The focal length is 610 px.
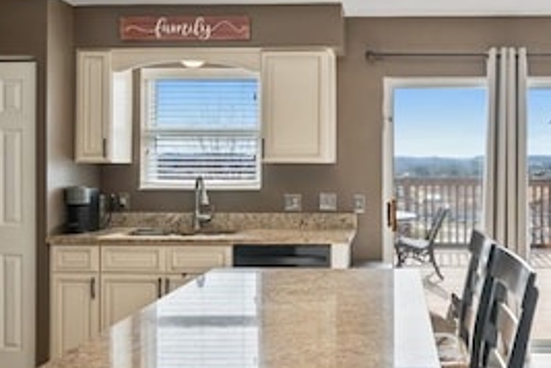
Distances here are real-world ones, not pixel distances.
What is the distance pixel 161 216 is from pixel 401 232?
5.75 ft

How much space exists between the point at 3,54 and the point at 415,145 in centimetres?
279

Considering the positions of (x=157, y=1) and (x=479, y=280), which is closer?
(x=479, y=280)

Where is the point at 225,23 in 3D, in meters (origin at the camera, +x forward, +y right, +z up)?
(4.17, -0.31, 1.08)

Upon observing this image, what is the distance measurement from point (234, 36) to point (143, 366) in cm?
302

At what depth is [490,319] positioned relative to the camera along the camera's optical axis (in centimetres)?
201

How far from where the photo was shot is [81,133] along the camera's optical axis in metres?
4.38

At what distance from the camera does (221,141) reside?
15.1 feet

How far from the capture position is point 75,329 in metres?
4.06

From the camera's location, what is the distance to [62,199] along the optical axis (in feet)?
14.0

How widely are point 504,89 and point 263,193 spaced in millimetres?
1885

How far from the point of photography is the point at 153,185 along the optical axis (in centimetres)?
465

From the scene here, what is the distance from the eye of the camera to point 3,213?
4.15 meters

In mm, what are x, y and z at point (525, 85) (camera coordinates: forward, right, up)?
(4021, 1767, 692)

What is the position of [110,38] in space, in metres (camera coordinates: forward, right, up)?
(4.39, -1.09, 1.01)

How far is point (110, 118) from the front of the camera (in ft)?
14.3

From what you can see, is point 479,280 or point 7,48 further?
point 7,48

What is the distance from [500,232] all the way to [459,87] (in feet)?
3.61

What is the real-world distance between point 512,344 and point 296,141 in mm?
2643

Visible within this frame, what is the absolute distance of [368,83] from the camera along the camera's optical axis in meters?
4.36

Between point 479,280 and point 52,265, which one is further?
point 52,265
